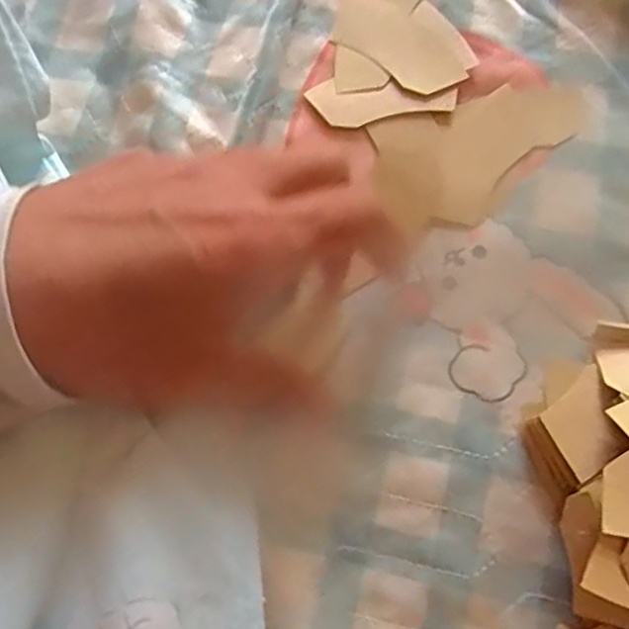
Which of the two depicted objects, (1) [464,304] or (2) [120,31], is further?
(2) [120,31]

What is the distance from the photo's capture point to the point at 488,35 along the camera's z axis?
267mm

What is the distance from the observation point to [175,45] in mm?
267

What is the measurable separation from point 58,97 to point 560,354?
0.227m

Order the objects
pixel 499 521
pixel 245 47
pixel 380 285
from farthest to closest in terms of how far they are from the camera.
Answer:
pixel 245 47 > pixel 380 285 > pixel 499 521

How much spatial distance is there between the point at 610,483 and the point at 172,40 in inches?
9.20

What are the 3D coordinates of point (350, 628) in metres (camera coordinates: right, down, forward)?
(0.012, 0.105, 0.215)

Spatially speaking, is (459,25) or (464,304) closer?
(464,304)

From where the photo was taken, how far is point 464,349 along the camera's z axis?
237 millimetres

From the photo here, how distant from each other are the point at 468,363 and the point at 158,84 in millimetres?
164

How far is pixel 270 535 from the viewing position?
0.218m

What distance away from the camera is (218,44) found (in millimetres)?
272

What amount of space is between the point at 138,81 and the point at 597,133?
7.27 inches

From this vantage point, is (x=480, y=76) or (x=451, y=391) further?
(x=480, y=76)

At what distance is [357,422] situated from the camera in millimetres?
231

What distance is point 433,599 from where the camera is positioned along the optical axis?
21.8 cm

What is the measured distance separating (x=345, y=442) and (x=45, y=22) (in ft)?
0.725

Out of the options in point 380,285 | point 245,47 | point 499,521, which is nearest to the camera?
point 499,521

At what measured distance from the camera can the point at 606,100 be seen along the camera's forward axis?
258 mm

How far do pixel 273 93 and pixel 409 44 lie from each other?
60 millimetres

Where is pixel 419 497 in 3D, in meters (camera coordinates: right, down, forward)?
(0.037, 0.064, 0.225)

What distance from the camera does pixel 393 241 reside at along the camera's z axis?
0.694 ft

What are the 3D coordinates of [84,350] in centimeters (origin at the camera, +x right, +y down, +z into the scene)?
(-6.2, 1.0, 17.4)
